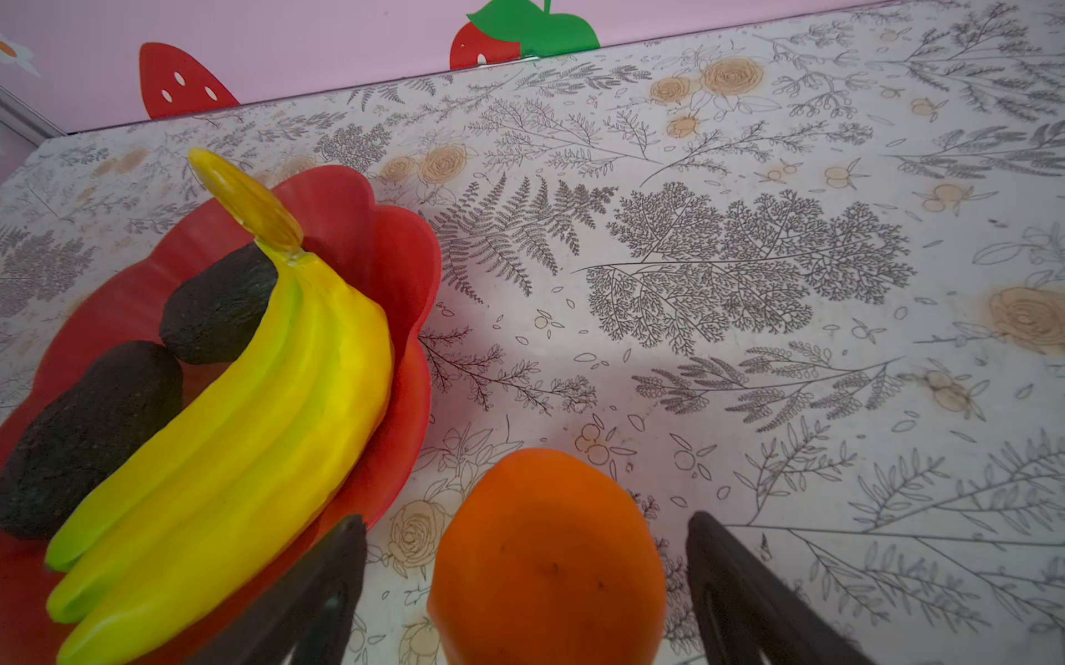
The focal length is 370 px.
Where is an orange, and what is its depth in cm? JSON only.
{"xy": [549, 576], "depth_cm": 9.6}
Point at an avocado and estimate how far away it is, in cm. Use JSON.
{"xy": [86, 433], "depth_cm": 17.5}
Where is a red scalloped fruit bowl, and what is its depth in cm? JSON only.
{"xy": [379, 245], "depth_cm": 21.2}
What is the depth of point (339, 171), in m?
0.224
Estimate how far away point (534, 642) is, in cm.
8.8
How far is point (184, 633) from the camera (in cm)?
14.3
